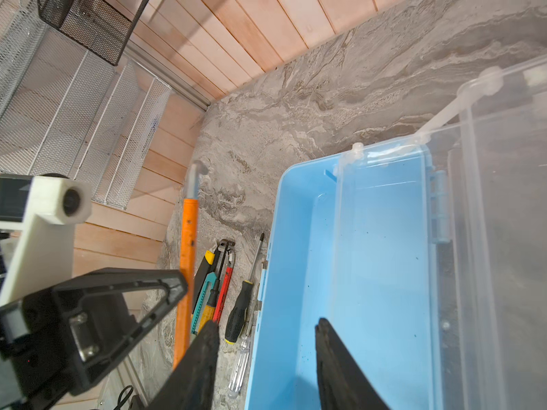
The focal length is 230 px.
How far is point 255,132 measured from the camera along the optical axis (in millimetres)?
495

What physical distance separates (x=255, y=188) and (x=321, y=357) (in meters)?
0.36

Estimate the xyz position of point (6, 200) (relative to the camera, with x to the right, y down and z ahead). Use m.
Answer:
(-0.180, -0.003, 0.146)

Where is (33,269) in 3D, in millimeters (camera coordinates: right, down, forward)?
(-158, 40, 144)

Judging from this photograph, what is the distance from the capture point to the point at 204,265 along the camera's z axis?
17.62 inches

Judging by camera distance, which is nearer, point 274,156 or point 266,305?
point 266,305

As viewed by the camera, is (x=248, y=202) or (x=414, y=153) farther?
(x=248, y=202)

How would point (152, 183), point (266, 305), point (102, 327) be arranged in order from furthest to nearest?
point (152, 183), point (266, 305), point (102, 327)

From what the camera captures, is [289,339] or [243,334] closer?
[289,339]

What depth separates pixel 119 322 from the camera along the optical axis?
0.17 meters

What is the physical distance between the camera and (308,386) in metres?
0.25

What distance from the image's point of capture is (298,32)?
1.526ft

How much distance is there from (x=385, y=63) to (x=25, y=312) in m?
0.43

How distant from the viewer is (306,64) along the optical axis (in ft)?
1.45

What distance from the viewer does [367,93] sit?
0.33 meters

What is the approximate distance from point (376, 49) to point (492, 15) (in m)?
0.12

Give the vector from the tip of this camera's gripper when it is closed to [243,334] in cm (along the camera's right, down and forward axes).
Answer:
(-4.1, 13.2, 24.9)

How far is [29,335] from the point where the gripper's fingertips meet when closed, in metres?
0.14

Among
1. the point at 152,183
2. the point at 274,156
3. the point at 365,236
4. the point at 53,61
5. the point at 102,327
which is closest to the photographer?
the point at 102,327

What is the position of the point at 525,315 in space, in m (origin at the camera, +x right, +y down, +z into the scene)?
(0.181, 0.074, 0.175)

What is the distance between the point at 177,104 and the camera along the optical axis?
0.73 metres

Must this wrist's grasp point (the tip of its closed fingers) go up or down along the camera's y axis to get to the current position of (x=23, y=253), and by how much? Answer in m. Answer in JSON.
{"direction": "up", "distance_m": 0.020}

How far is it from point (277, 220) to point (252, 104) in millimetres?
370

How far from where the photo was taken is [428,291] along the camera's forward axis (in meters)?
0.21

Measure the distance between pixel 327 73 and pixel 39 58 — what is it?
629 mm

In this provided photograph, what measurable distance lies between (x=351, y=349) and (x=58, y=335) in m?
0.24

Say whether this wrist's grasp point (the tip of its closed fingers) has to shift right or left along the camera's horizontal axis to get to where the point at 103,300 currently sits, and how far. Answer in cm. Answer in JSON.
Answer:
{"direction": "left", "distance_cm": 11.7}
